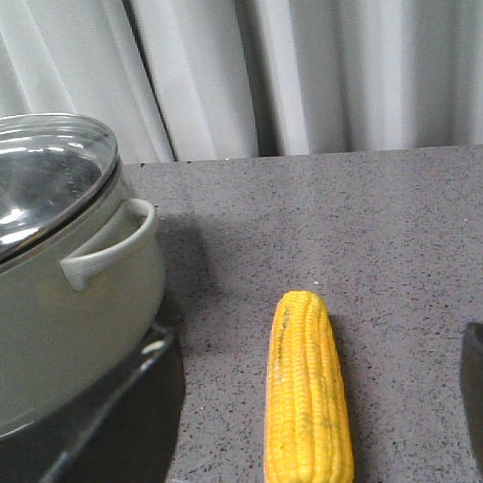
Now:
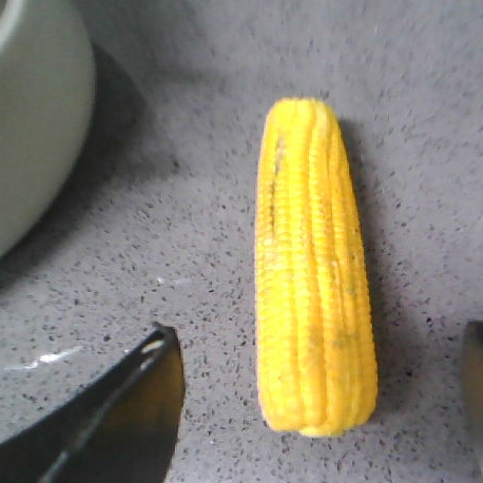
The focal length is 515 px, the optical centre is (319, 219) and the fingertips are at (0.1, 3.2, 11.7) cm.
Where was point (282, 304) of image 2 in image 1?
[284, 402]
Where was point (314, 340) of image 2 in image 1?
[307, 420]
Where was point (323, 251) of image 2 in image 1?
[314, 370]
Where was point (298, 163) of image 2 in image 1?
[298, 322]
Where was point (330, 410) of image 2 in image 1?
[318, 469]
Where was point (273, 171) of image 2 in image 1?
[281, 328]
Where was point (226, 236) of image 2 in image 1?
[242, 391]
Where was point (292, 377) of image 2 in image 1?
[291, 445]
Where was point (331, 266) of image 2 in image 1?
[319, 380]
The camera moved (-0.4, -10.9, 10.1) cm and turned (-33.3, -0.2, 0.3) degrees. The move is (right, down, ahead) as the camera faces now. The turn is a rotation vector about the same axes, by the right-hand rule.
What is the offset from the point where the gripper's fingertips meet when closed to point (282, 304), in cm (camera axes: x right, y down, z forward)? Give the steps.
In image 1: (284, 402)
Lens distortion: small
Without the rotation = (284, 402) rotated by (33.3, 0.2, -0.3) degrees = (287, 93)
Parallax in y = 93 − 304 = -211 px
Pixels from centre = 93 − 219 = -126 px
Depth = (focal length × move down − pixels from centre × move ahead) / parallax = (515 × (-10.9) − (-126) × 10.1) / (-211) = (-5613.5 − (-1272.6)) / (-211) = -4340.9 / (-211) = 20.6 cm
Right of the camera = (x − centre x) × depth / focal length = (282 − 319) × 20.6 / 515 = -1.5 cm
Down from the camera = (y − centre y) × depth / focal length = (304 − 219) × 20.6 / 515 = 3.4 cm
Offset = (right, down, depth) − fingertips = (-1.5, 3.4, 20.6) − (0.1, 3.2, 11.7) = (-1.6, 0.2, 8.9) cm
Between the fingers? no
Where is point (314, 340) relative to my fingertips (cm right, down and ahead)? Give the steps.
In image 1: (307, 420)
Lens distortion: small
Without the rotation = (307, 420) rotated by (33.3, 0.2, -0.3) degrees = (310, 110)
Parallax in y = 110 − 340 = -230 px
Pixels from centre = 110 − 219 = -109 px
Depth = (focal length × move down − pixels from centre × move ahead) / parallax = (515 × (-10.9) − (-109) × 10.1) / (-230) = (-5613.5 − (-1100.9)) / (-230) = -4512.6 / (-230) = 19.6 cm
Right of the camera = (x − centre x) × depth / focal length = (314 − 319) × 19.6 / 515 = -0.2 cm
Down from the camera = (y − centre y) × depth / focal length = (340 − 219) × 19.6 / 515 = 4.6 cm
Offset = (right, down, depth) − fingertips = (-0.2, 4.6, 19.6) − (0.1, 3.2, 11.7) = (-0.3, 1.4, 7.9) cm
Between the fingers? no
